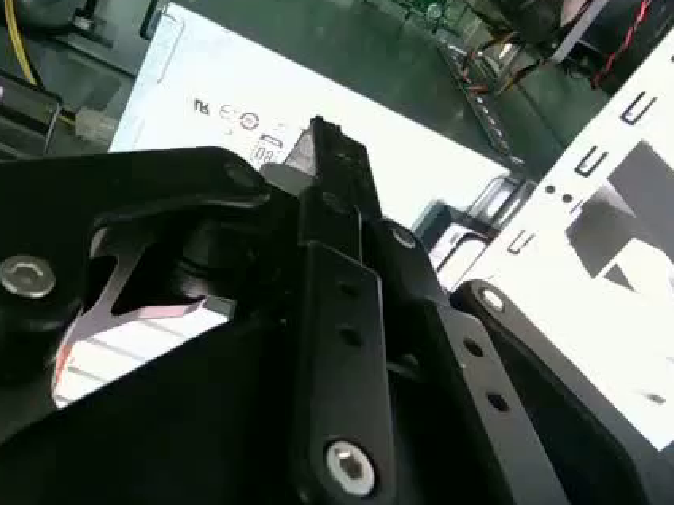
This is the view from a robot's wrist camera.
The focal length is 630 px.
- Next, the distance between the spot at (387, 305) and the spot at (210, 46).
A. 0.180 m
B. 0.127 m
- B. 0.127 m
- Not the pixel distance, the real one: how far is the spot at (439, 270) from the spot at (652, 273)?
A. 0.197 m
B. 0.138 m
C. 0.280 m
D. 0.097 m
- C. 0.280 m
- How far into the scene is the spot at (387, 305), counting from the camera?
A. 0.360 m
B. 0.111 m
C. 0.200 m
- B. 0.111 m
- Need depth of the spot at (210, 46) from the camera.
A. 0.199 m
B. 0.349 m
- A. 0.199 m
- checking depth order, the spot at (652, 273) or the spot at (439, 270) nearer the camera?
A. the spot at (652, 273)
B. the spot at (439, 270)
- B. the spot at (439, 270)
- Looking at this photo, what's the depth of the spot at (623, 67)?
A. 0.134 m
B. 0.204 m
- B. 0.204 m
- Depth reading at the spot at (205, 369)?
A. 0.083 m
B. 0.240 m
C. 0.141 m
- A. 0.083 m
